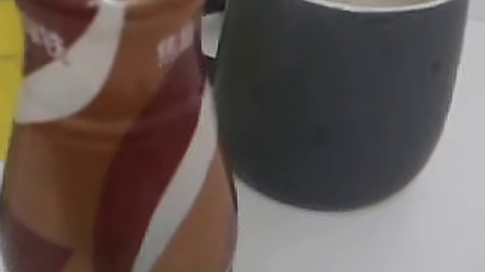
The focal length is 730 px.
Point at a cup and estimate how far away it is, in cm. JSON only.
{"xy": [343, 30], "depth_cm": 22.4}
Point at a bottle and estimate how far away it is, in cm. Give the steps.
Position in the image: (118, 198)
Edge pixels: (6, 166), (226, 166)
Apparent size = 226 − 6 = 220 px
Real size ≈ 4.5 cm
Depth = focal length × real size / apparent size = 730 × 4.5 / 220 = 14.9 cm
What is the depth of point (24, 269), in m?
0.155
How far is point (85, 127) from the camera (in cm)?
13.1
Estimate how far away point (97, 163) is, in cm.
13.5
